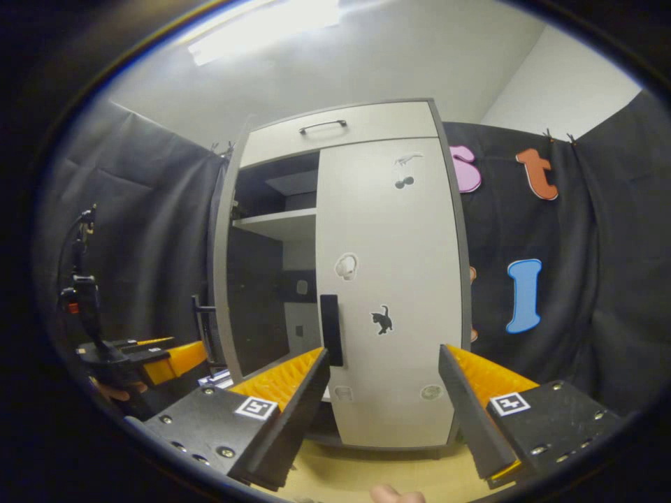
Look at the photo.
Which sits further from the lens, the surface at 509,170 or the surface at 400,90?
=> The surface at 400,90.
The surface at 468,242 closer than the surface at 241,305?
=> No.
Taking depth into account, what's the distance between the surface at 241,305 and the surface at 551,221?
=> Approx. 111.1 cm.
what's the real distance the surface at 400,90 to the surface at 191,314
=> Approx. 205.8 cm.
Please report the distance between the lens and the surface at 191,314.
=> Approx. 70.3 cm.
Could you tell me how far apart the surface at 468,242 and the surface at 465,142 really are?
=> Approx. 48.1 cm.
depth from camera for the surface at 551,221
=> Approx. 57.1 cm.
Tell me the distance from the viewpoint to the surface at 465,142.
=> Approx. 70.9 cm.
